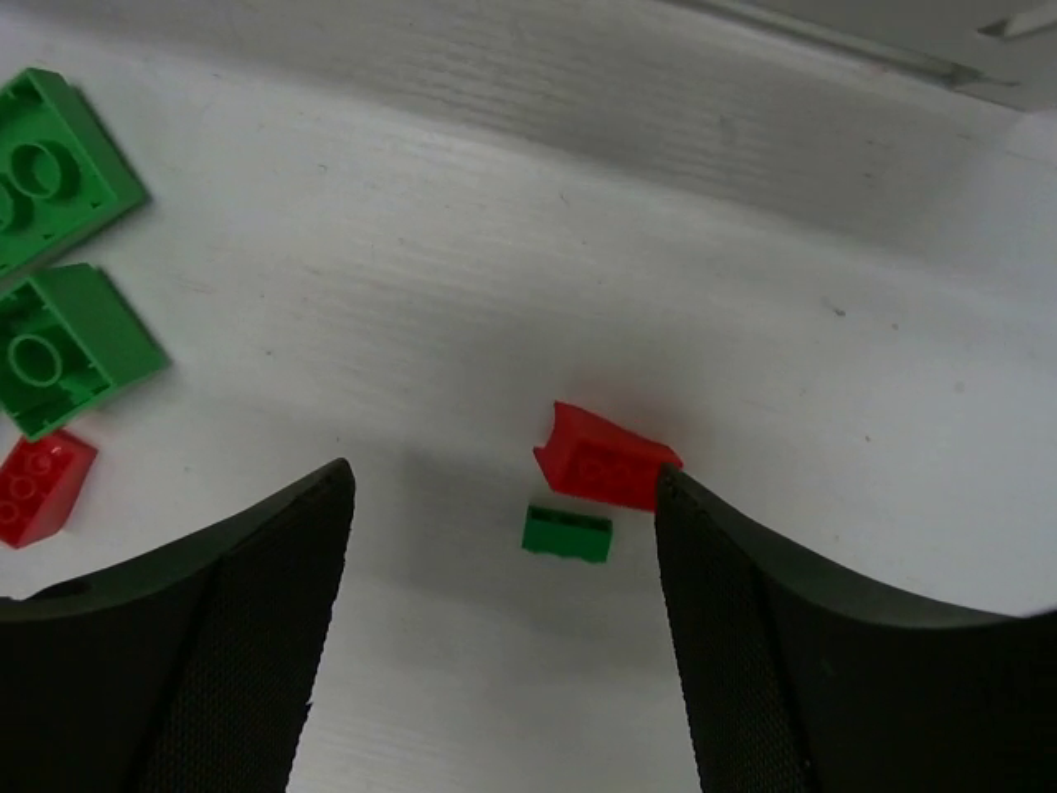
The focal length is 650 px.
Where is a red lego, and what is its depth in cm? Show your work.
Location: (597, 461)
Endpoints: (589, 499), (621, 428)
Apparent size = sqrt((621 - 589)^2 + (499 - 428)^2) = 78 px
Actual size ≈ 2.0 cm
Distance = focal length * actual size / apparent size = 650 * 2.0 / 78 = 16.7 cm
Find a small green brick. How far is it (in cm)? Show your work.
Location: (555, 532)
Endpoints: (526, 527), (610, 542)
Apparent size = sqrt((610 - 526)^2 + (542 - 527)^2) = 85 px
Actual size ≈ 2.3 cm
Distance = focal length * actual size / apparent size = 650 * 2.3 / 85 = 17.6 cm
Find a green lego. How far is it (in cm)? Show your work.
Location: (75, 346)
Endpoints: (25, 280), (96, 405)
Apparent size = sqrt((96 - 25)^2 + (405 - 280)^2) = 144 px
Actual size ≈ 3.2 cm
Distance = focal length * actual size / apparent size = 650 * 3.2 / 144 = 14.4 cm
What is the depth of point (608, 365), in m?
0.166
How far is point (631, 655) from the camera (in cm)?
19.7
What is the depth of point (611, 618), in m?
0.193
